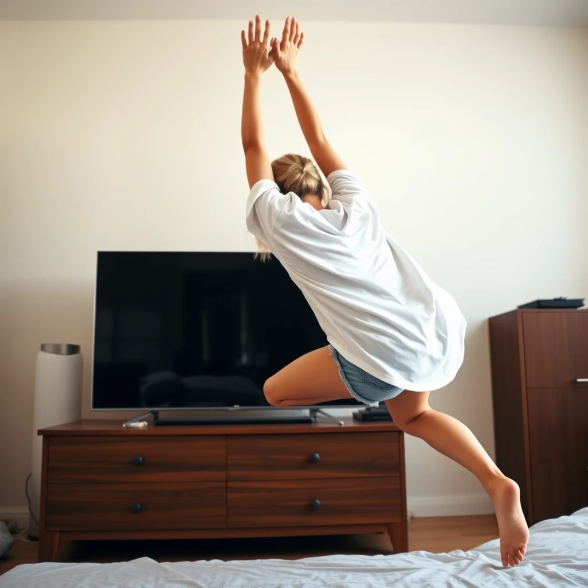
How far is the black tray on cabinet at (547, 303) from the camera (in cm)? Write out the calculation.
Opposite edges: (518, 305), (584, 305)
True size ≈ 35.0 cm
Apparent size = 584 − 518 = 66 px
Focal length ≈ 580 px
Depth = focal length × true size / apparent size = 580 × 35.0 / 66 = 307.6 cm
